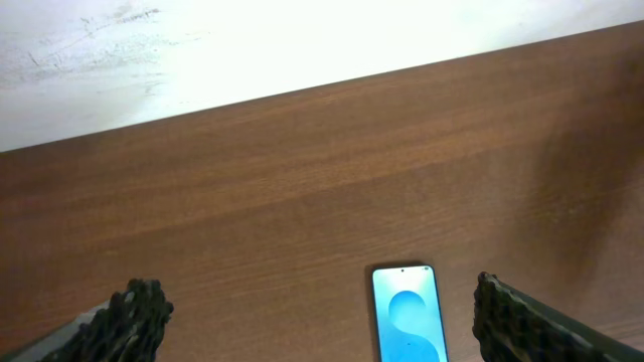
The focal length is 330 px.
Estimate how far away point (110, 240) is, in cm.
39.4
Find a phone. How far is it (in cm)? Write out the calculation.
Location: (406, 291)
Edge pixels: (376, 319), (440, 311)
Apparent span = sqrt((440 - 376)^2 + (319 - 311)^2) = 64 px
Physical span: about 7.4 cm
Distance = focal length * physical span / apparent span = 330 * 7.4 / 64 = 38.2 cm
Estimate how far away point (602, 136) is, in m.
0.453
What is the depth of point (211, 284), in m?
0.383
